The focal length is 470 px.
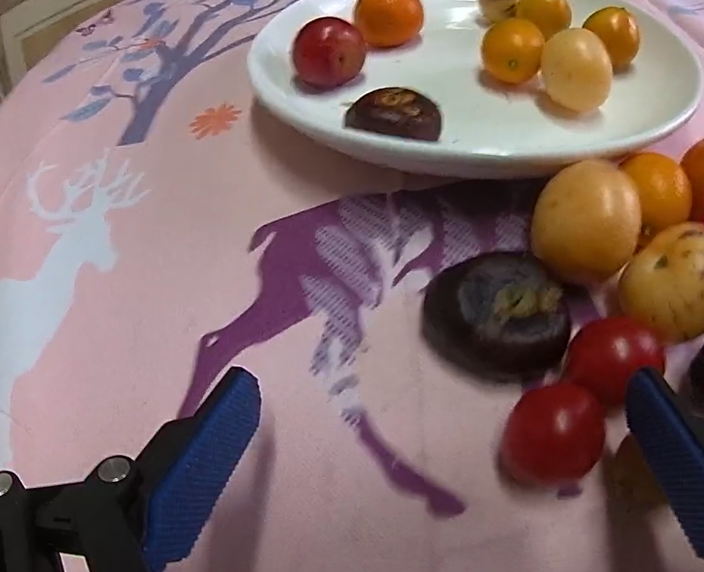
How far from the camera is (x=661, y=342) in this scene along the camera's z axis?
0.12 meters

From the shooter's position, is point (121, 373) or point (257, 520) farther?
point (121, 373)

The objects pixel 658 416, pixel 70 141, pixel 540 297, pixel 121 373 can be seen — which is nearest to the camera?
pixel 658 416

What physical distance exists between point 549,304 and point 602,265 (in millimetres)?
23

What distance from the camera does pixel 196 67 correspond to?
0.31 metres

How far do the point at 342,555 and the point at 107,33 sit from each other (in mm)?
554

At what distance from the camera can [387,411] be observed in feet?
0.46

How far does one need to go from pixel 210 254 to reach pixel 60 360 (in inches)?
3.27

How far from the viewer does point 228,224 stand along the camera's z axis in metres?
0.20

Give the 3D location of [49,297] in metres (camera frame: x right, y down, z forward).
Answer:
(-0.148, 0.009, 0.191)

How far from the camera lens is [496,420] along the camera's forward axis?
0.13 metres

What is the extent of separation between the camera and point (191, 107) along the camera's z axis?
10.77 inches

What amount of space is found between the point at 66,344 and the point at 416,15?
262 mm

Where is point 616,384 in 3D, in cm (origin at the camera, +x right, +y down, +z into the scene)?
(7.2, 2.9, 11.2)

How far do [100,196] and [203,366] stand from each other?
138mm

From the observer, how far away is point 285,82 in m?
0.23

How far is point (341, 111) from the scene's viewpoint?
22.9 cm

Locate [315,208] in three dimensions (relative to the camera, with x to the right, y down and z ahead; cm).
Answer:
(-1.6, -3.3, 20.0)

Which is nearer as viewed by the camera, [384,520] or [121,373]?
[384,520]

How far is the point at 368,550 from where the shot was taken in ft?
0.38

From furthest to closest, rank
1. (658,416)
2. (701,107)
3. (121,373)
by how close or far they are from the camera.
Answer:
(701,107)
(121,373)
(658,416)

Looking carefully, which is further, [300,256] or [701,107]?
[701,107]

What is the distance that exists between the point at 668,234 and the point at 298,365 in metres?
0.13
